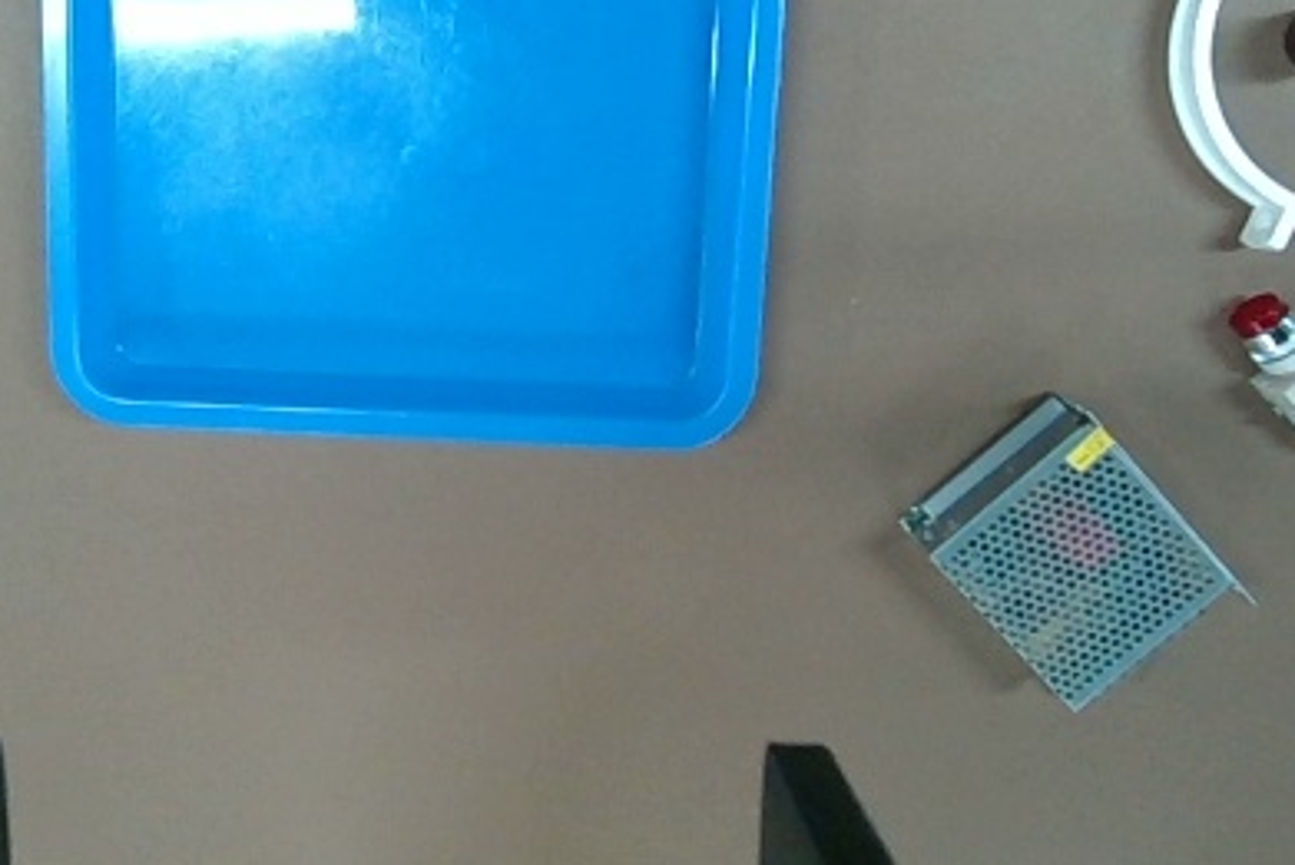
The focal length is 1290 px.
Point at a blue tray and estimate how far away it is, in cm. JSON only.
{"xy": [412, 130], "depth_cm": 61.2}
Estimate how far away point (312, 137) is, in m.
0.614
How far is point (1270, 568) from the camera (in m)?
0.638
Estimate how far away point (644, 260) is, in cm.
61.9
